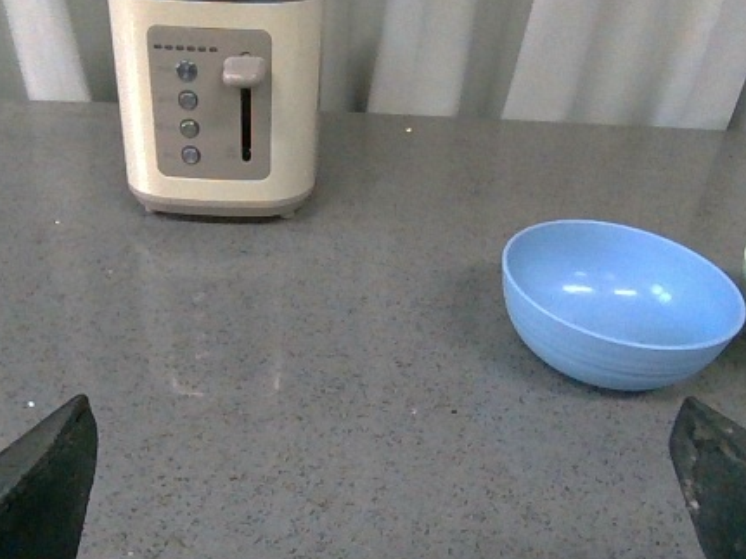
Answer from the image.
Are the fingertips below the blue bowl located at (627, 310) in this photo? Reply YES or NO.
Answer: YES
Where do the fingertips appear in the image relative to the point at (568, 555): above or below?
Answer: above
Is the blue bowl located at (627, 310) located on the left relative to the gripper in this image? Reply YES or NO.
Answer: NO
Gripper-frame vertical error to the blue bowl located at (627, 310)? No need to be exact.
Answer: 17cm down
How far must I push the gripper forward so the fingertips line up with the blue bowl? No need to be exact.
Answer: 29cm
